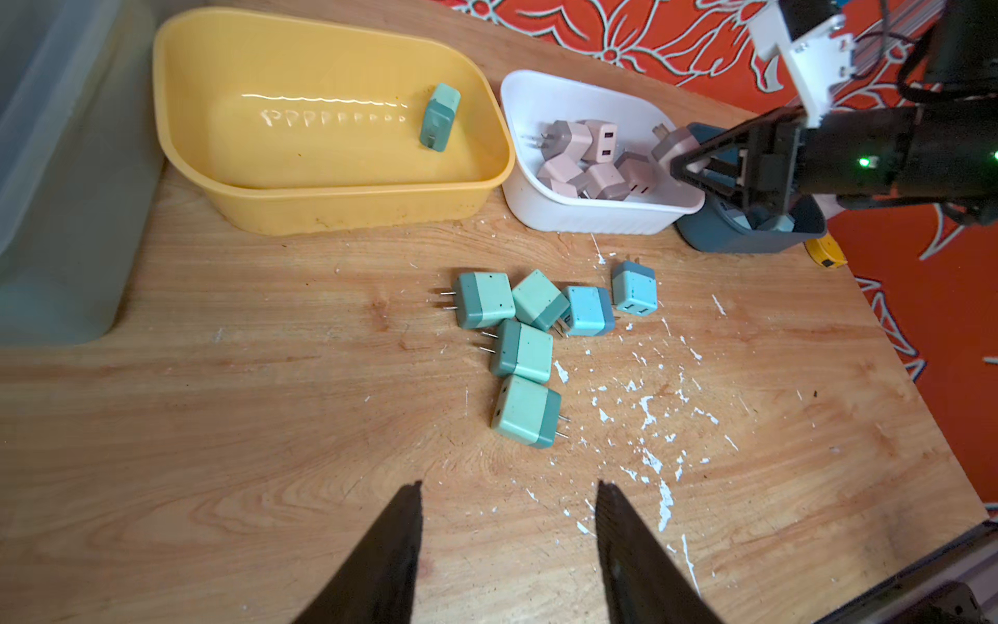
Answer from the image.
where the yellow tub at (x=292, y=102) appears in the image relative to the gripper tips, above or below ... Above
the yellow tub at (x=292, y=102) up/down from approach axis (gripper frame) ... Up 0.096m
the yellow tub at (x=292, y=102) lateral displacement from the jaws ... Left 0.194m
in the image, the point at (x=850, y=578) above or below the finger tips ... Below
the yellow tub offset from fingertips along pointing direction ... 0.300m
